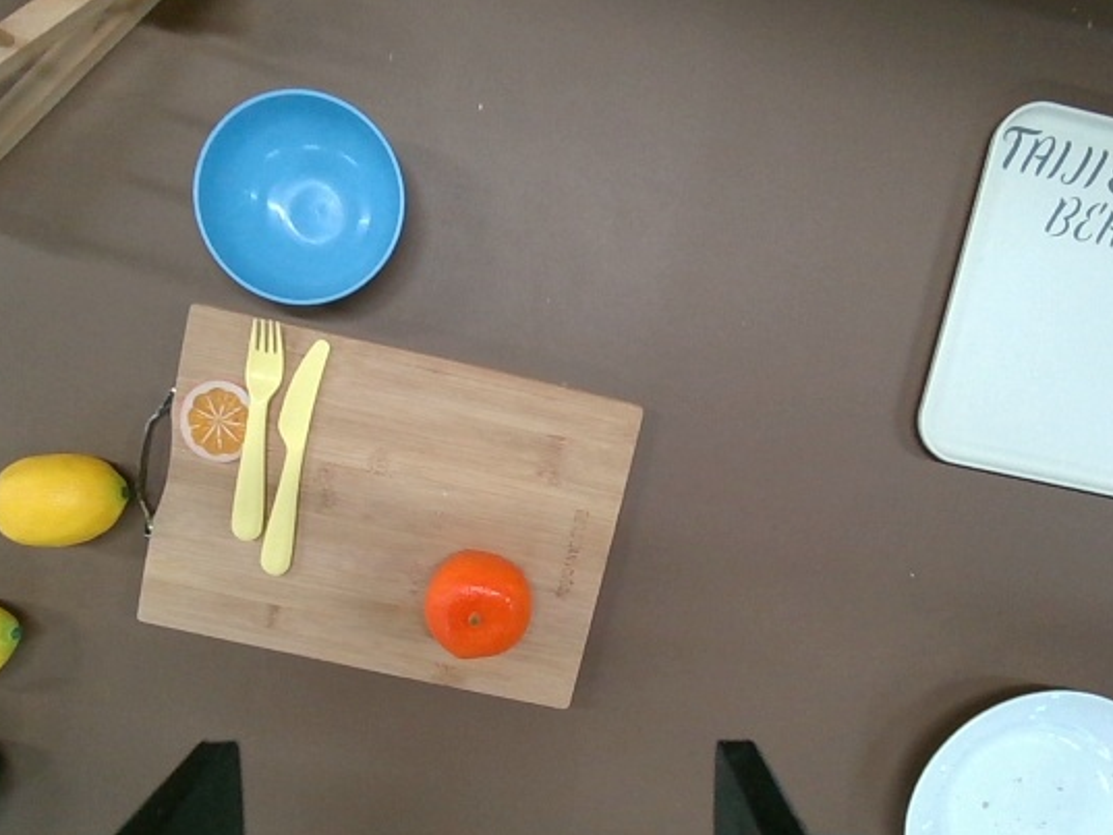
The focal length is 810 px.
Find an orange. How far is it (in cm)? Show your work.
Location: (475, 606)
Endpoints: (423, 603), (531, 603)
Size in pixels = 531 - 423 = 108 px
Real size ≈ 7.4 cm
Depth = focal length × real size / size in pixels = 810 × 7.4 / 108 = 55.5 cm
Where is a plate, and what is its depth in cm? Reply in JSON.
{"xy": [1043, 807], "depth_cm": 64.7}
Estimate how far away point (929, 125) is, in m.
0.575
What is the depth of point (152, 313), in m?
0.568
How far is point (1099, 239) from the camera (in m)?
0.589
